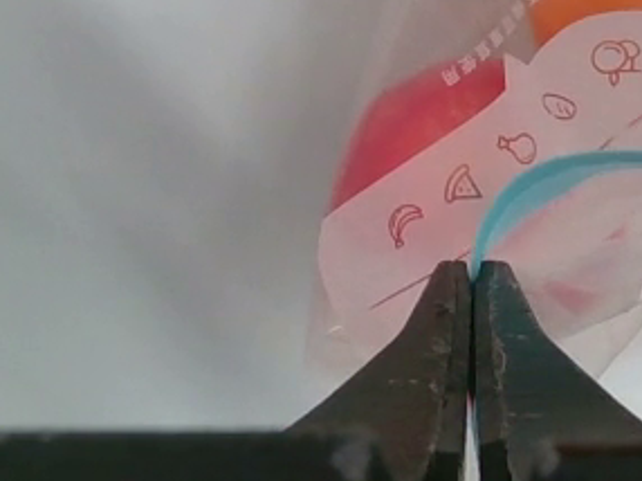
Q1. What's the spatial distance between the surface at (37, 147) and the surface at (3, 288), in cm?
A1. 3.8 cm.

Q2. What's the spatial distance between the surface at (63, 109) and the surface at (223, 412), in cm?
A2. 9.6 cm.

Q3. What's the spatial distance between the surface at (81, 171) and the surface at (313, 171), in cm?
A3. 6.3 cm.

